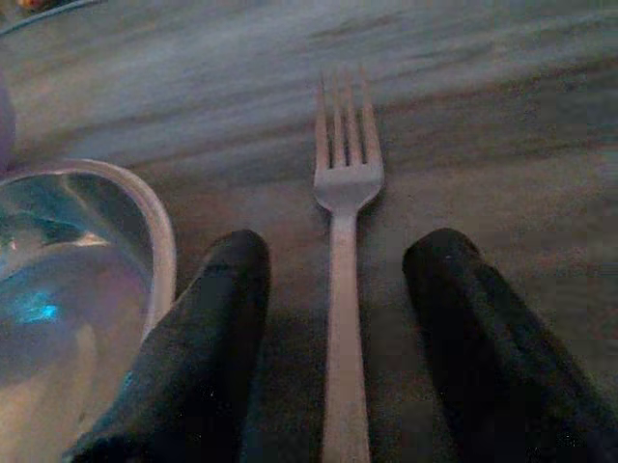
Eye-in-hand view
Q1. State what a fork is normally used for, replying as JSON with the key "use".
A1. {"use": "picking up and eating food"}

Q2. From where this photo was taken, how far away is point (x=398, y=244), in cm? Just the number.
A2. 11.0

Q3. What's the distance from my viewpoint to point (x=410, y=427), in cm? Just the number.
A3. 8.0

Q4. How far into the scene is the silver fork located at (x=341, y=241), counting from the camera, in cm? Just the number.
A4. 10.7

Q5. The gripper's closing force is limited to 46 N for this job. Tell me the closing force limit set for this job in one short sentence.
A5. The closing force limit is 46 N.

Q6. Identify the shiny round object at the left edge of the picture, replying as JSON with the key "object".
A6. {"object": "bowl-like container"}

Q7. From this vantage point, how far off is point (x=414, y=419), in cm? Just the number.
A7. 8.0

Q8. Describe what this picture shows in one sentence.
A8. A fork lies on a wood-grained surface between two dark gripper fingers, with part of a shiny round bowl-like container at the left.

